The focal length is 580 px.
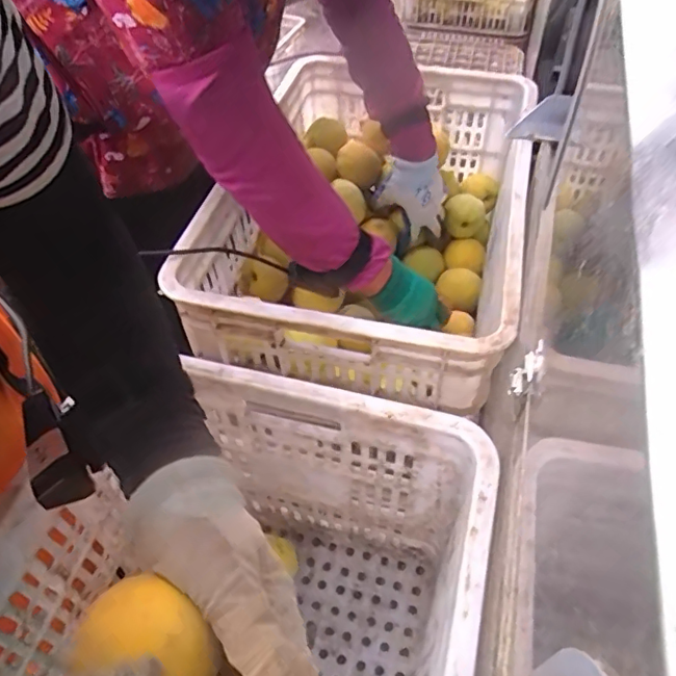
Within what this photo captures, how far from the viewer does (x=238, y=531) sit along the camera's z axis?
0.973 ft

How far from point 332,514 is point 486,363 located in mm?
254

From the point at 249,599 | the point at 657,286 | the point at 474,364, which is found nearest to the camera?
the point at 657,286

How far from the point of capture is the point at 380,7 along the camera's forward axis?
72.2 cm

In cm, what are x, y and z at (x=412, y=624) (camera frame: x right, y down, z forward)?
(8.0, 30.7, 62.6)

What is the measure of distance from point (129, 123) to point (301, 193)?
209 millimetres

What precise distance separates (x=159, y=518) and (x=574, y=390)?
0.401 m

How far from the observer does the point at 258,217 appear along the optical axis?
2.009 feet

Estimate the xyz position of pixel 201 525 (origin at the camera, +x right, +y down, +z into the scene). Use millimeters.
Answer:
(-68, 94, 292)

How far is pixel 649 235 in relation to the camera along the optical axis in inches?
8.78

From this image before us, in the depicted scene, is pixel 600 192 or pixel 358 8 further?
pixel 600 192

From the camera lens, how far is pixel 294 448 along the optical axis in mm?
579

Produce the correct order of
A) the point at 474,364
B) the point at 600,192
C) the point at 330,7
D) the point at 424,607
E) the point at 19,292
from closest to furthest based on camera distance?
the point at 19,292
the point at 474,364
the point at 424,607
the point at 330,7
the point at 600,192

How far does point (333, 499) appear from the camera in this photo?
63.3 cm

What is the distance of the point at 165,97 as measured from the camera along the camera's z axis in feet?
1.668

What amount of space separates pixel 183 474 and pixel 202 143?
0.348m

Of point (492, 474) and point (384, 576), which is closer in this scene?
point (492, 474)

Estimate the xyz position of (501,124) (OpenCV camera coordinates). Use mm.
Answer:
(242, -316, 865)

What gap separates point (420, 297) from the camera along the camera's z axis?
72.7cm

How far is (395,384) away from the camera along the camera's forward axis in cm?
62.6

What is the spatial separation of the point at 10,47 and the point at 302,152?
33.1 centimetres

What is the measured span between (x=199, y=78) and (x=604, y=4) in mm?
307

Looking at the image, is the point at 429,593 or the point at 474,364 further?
the point at 429,593
